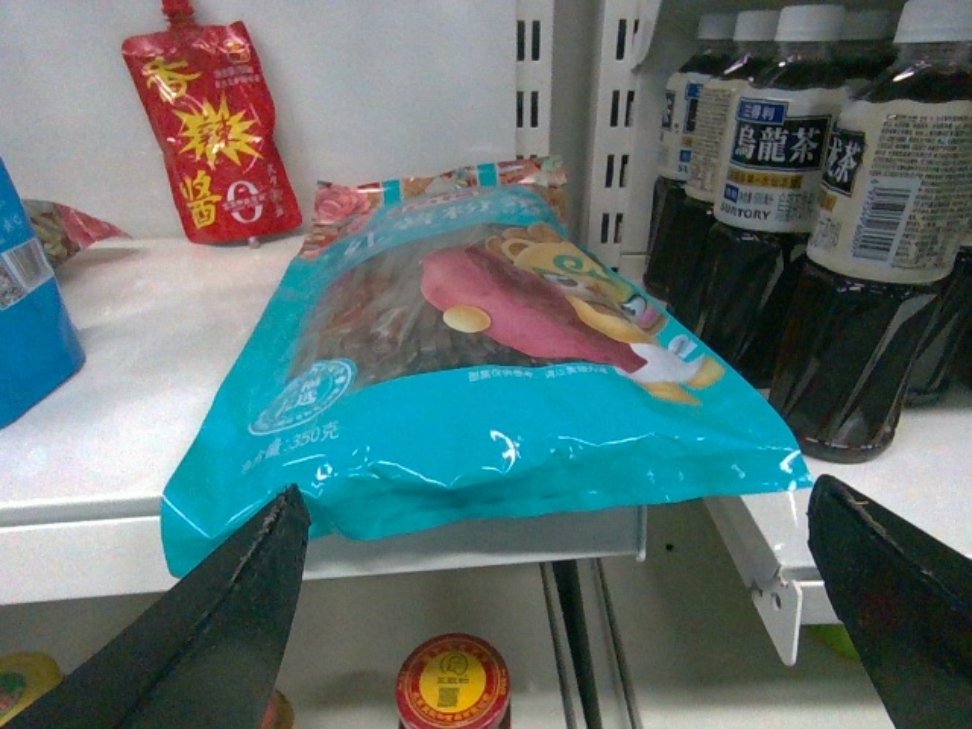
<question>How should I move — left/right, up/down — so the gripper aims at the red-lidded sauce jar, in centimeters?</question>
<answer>Left: 3.6 cm, down: 28.8 cm</answer>
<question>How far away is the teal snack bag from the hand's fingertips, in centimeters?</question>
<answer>About 10.5 cm</answer>
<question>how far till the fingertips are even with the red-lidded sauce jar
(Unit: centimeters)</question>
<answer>About 15.4 cm</answer>
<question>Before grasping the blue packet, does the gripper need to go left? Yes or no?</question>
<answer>Yes</answer>
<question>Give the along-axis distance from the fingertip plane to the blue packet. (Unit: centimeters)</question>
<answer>About 19.0 cm</answer>
